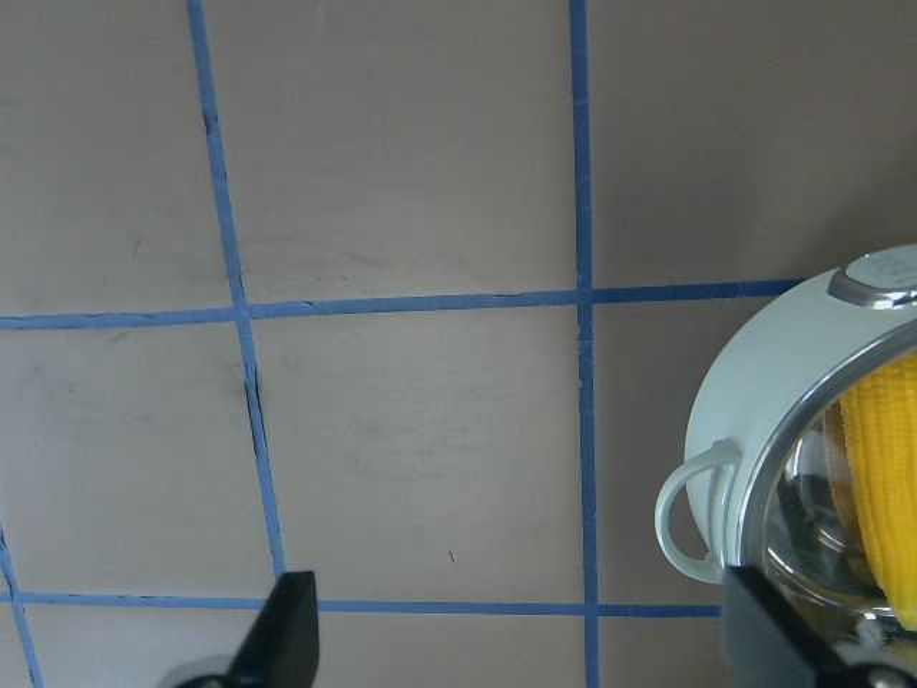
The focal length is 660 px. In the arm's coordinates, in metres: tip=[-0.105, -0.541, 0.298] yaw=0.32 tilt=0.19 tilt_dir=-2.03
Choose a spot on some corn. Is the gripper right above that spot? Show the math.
Corn: pixel (880, 404)
Spot straight below the gripper: (538, 327)
Error right in the picture ≈ 0.178 m
Error up in the picture ≈ -0.019 m
Picture right, in the arm's axes = (cos(yaw), sin(yaw)) = (cos(0.32), sin(0.32)) = (0.949, 0.315)
Picture up, in the arm's axes = (-sin(yaw), cos(yaw)) = (-0.315, 0.949)
Move = error right × picture right + error up × picture up = 0.178 × (0.949, 0.315) + (-0.019) × (-0.315, 0.949) = (0.175, 0.038) m
Target = tip + move = (-0.105, -0.541) + (0.175, 0.038) = (0.070, -0.503) m
Distance to move = √(0.175² + 0.038²) = 0.179 m
Lined up (within 0.02 m)? 0.179 ≥ 0.02, so no
